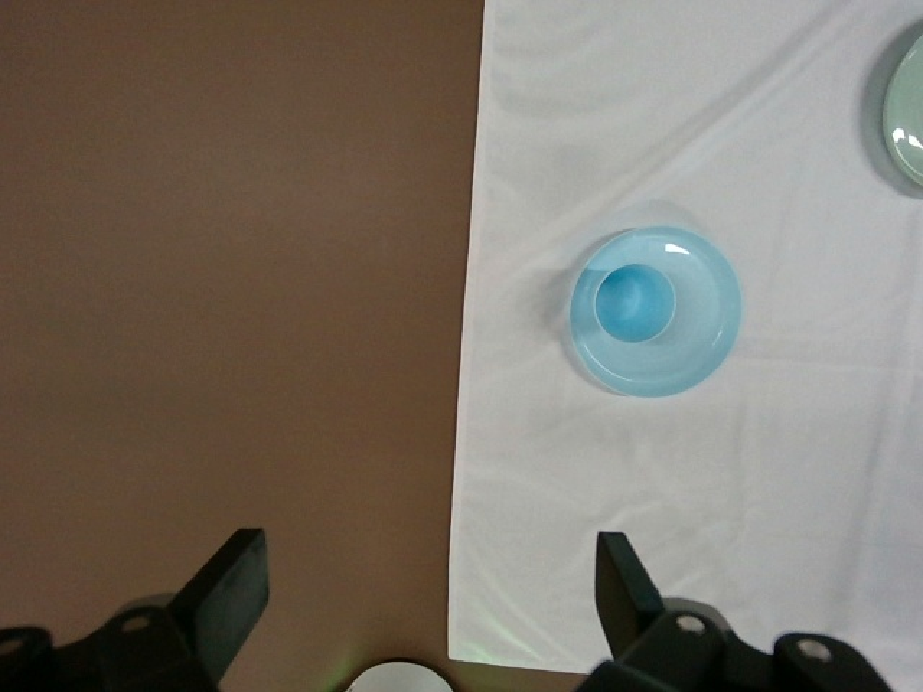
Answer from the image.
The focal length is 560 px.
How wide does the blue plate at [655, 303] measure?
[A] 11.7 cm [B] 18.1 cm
B
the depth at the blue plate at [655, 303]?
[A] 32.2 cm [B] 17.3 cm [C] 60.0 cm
C
